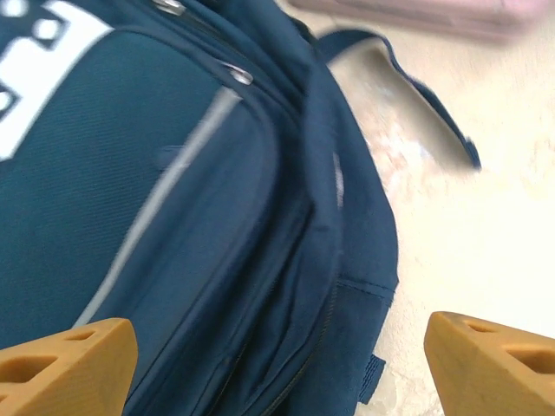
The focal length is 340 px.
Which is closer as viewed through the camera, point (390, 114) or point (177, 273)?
point (177, 273)

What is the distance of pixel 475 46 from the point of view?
21.1cm

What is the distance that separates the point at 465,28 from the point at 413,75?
0.126 ft

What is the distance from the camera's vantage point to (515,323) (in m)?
0.18

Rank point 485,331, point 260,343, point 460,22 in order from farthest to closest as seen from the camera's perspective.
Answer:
point 460,22 > point 260,343 > point 485,331

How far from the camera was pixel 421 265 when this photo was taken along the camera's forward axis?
0.644ft

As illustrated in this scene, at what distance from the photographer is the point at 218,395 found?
15.7cm

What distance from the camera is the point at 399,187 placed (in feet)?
0.68

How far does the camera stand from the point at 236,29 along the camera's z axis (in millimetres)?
195

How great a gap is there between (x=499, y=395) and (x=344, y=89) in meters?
0.20

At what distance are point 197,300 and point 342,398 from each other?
0.08 m

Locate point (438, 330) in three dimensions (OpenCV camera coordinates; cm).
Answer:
(4.2, 3.2, 8.6)

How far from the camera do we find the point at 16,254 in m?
0.19

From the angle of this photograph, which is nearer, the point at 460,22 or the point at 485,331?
the point at 485,331

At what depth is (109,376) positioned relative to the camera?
8.1 centimetres

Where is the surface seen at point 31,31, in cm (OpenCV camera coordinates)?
(-16.2, -11.7, 22.4)

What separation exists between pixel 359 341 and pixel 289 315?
36 mm

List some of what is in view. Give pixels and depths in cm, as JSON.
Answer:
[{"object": "student bag", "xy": [173, 217], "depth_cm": 17.0}, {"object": "dark strap", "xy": [435, 101], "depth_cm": 20.3}]
